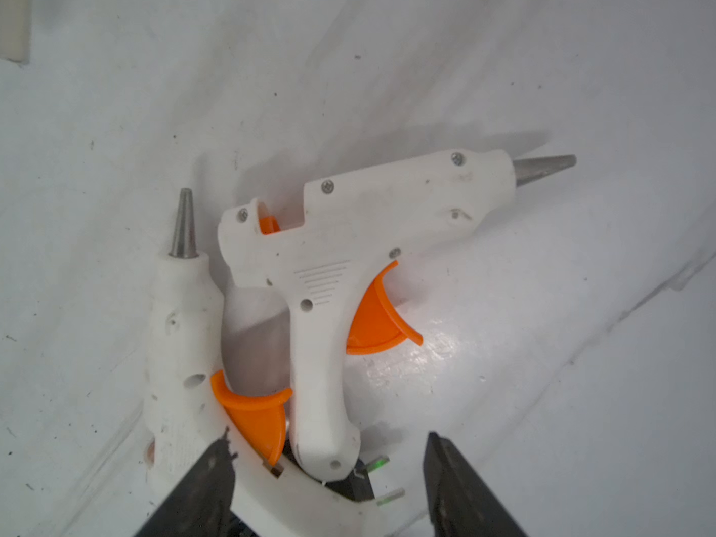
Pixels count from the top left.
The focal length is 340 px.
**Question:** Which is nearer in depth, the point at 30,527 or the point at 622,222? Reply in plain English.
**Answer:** Of the point at 30,527 and the point at 622,222, the lower depth value goes to the point at 622,222.

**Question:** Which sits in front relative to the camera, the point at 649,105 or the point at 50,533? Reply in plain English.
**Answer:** Between the point at 649,105 and the point at 50,533, the one closer to the camera is the point at 649,105.

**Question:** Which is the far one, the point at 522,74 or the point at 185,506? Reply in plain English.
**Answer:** From the camera's viewpoint, the farther of the point at 522,74 and the point at 185,506 is the point at 522,74.

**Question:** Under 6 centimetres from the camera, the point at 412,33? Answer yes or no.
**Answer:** No.

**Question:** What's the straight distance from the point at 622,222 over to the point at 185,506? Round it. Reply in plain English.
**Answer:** The distance from the point at 622,222 to the point at 185,506 is 17 centimetres.

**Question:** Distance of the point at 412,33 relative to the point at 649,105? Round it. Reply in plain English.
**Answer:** Measured point to point, the point at 649,105 and the point at 412,33 are 9 centimetres apart.

